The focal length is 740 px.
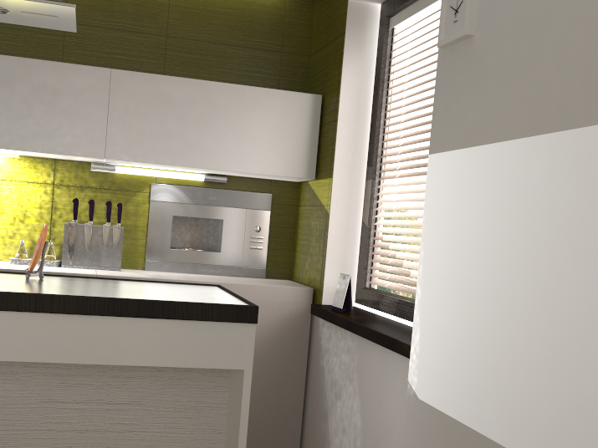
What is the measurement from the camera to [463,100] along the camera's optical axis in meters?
2.19

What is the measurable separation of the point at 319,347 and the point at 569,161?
2084 millimetres

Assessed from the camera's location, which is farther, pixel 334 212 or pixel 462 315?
pixel 334 212

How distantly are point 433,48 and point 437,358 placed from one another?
1031 cm

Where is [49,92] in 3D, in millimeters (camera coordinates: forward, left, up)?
(3446, 1168, 618)

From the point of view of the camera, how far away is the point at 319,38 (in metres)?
4.00

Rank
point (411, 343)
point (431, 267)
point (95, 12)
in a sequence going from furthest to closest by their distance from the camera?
point (95, 12)
point (411, 343)
point (431, 267)

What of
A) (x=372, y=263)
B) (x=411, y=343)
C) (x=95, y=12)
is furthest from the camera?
(x=95, y=12)

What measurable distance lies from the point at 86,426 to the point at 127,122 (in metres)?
1.70

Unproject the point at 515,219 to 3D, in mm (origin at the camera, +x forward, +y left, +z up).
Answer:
(1881, -537, 10)

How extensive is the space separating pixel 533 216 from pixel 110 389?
1369 millimetres

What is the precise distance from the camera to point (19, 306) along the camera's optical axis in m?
2.03

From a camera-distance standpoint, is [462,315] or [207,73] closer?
[462,315]

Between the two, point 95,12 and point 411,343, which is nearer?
point 411,343

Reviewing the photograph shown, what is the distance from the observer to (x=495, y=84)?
2034 mm

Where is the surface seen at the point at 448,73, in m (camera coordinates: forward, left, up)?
(2.30, -0.45, 0.45)

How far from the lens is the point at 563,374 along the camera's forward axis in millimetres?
1647

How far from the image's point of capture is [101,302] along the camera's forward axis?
209cm

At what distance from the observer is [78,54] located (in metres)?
3.80

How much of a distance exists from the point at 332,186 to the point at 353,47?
0.68 meters

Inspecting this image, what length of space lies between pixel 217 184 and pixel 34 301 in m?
2.04

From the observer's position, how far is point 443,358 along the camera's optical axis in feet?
7.10

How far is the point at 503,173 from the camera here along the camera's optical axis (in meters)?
1.95
